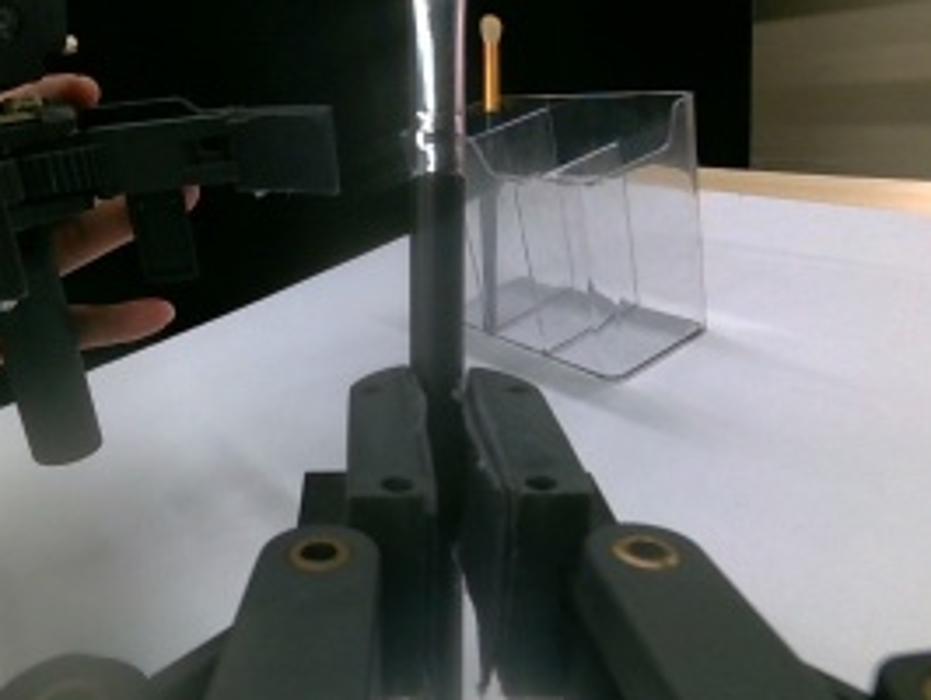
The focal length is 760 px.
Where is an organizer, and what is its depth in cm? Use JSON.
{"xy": [586, 232], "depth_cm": 28.3}
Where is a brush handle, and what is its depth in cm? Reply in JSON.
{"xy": [439, 285], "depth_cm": 8.7}
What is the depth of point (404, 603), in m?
0.07
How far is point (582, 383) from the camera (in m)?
0.32
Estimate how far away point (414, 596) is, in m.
0.07
